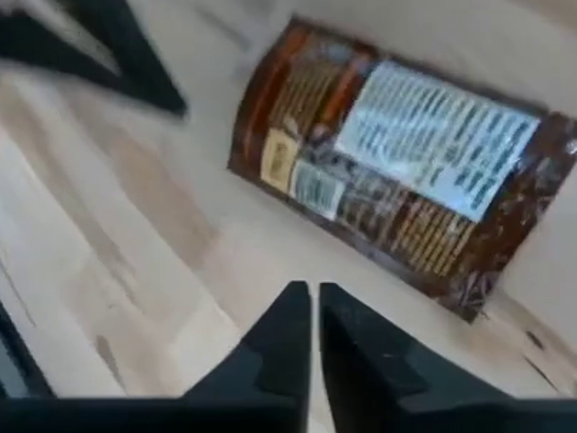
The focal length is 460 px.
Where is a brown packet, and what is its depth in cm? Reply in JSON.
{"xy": [420, 162], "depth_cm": 18.3}
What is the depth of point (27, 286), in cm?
32.0
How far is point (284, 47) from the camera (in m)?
0.214
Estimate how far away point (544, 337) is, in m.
0.162
